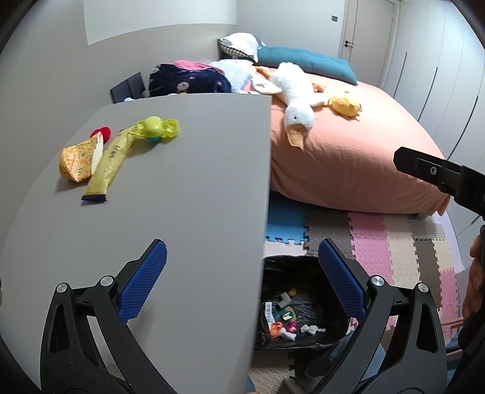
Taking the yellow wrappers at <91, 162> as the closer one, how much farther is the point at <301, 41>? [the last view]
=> 1.758m
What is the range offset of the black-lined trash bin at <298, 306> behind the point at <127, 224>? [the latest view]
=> 0.540m
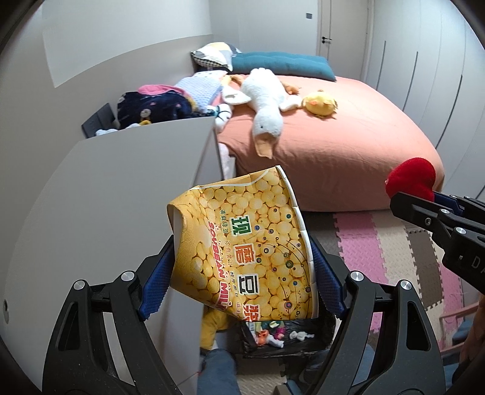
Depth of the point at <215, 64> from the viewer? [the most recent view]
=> 1.439m
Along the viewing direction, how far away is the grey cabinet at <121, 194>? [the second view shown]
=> 0.253m
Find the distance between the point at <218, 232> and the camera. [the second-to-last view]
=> 0.171m
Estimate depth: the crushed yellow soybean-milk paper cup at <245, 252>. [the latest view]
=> 0.104m
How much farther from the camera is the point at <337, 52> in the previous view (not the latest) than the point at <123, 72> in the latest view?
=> 1.425m
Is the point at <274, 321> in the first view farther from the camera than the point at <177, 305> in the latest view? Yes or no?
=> Yes
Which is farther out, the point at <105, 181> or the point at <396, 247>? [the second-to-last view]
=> The point at <396, 247>
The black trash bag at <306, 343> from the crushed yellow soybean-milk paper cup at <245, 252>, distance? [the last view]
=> 0.771m
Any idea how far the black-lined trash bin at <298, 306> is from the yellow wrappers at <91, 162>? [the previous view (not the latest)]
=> 0.892m
